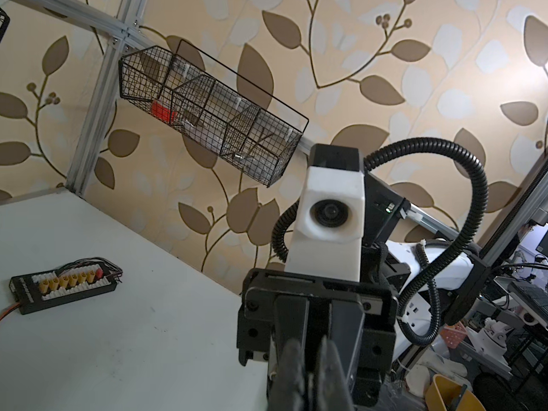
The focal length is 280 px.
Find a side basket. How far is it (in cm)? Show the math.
Location: (212, 109)
Edge pixels: (129, 54), (292, 154)
Span in the image = sqrt((292 - 129)^2 + (154 - 54)^2) = 191 px
True span ≈ 46.8 cm
Distance = focal length * true span / span in the image = 280 * 46.8 / 191 = 68.6 cm
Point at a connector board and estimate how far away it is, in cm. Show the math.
Location: (45, 289)
Edge pixels: (63, 271), (70, 302)
Span in the image = sqrt((70 - 63)^2 + (302 - 271)^2) = 32 px
True span ≈ 5.3 cm
Distance = focal length * true span / span in the image = 280 * 5.3 / 32 = 46.4 cm
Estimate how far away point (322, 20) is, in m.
0.66
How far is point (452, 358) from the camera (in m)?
1.08
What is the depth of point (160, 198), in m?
0.80
